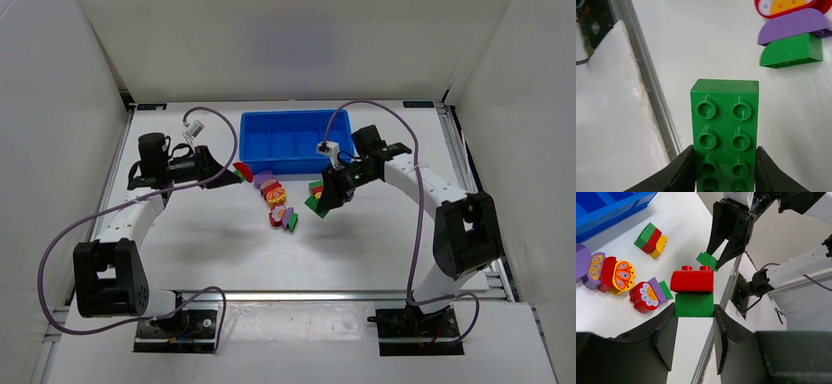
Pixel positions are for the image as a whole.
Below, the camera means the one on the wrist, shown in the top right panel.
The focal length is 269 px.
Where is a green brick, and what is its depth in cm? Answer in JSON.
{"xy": [725, 115], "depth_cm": 12.4}
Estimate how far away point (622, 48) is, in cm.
41.1
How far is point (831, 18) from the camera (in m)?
0.230
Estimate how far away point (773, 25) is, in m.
0.229
